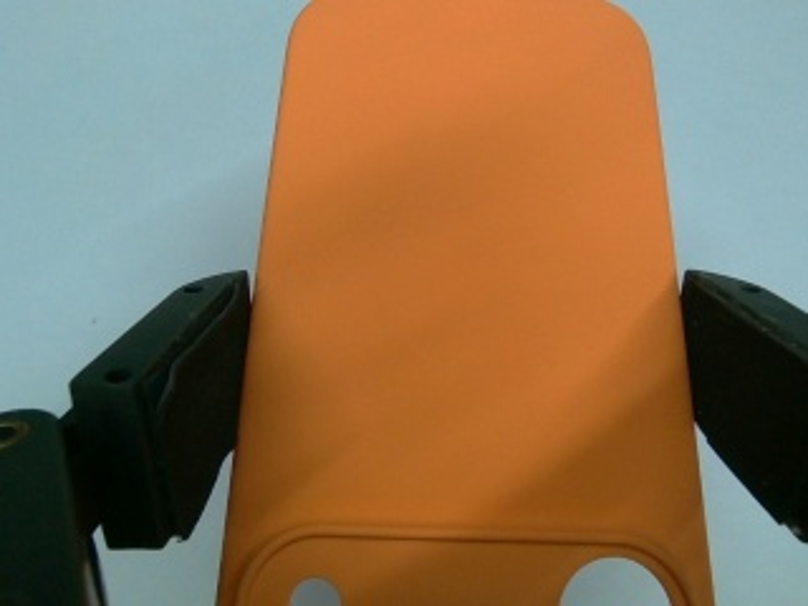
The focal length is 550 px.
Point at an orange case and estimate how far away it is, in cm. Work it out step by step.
Location: (468, 448)
Endpoints: (256, 303), (677, 303)
Size in pixels = 677 − 256 = 421 px
Real size ≈ 6.9 cm
Distance from the camera = focal length × real size / size in pixels = 550 × 6.9 / 421 = 9.0 cm
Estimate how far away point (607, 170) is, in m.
0.09
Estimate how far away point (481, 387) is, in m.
0.08
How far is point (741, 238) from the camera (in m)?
0.21
